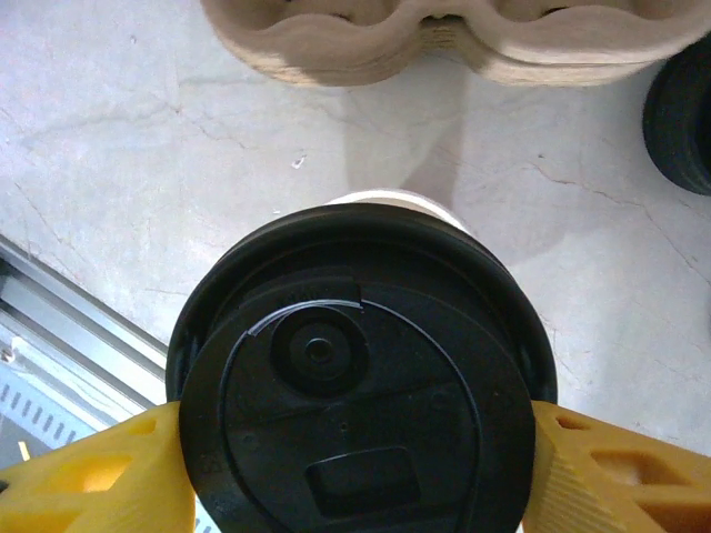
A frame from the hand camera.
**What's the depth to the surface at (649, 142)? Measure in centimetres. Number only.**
23.7

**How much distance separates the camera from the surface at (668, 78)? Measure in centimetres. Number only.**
21.6

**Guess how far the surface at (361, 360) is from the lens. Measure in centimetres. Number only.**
7.8

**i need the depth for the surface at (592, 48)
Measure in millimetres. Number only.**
163

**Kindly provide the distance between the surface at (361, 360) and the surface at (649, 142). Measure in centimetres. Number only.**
24.2

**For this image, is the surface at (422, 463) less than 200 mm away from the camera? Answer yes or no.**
Yes.

